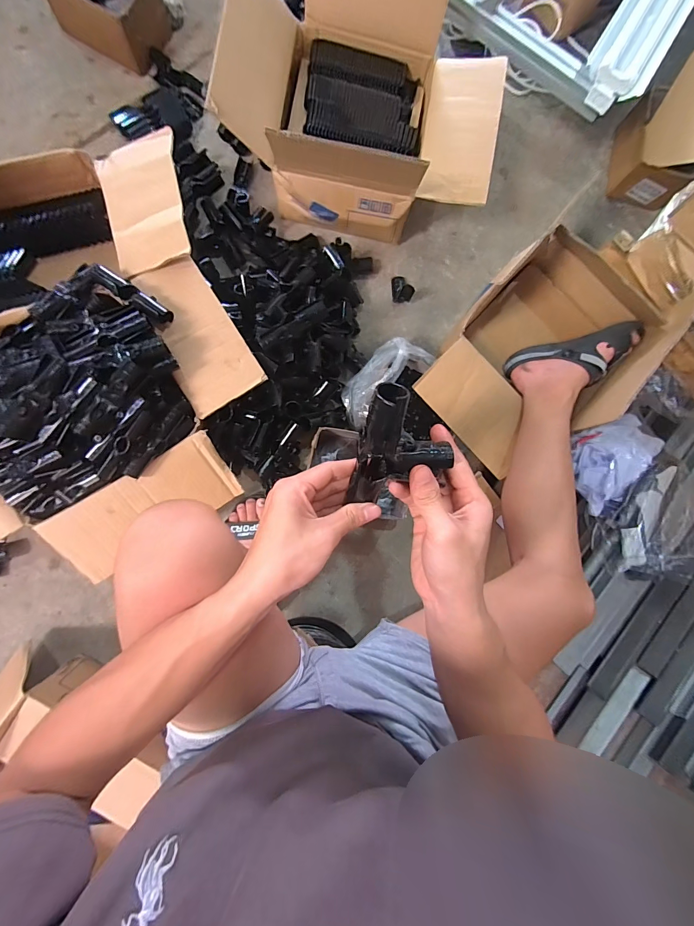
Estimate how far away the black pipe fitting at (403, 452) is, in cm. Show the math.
Edge pixels: (376, 388), (376, 502)
Actual size ≈ 9.8 cm
Size in pixels = 502 − 388 = 114 px
Focal length ≈ 360 px
Distance = focal length × actual size ÷ size in pixels = 360 × 9.8 ÷ 114 = 30.9 cm
